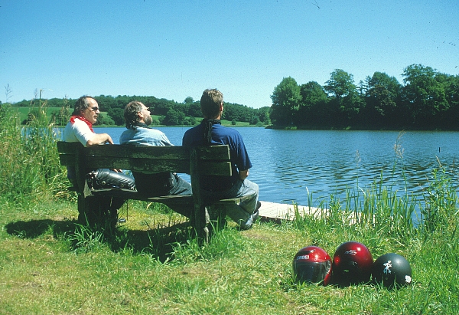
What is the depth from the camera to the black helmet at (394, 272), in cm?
326.4
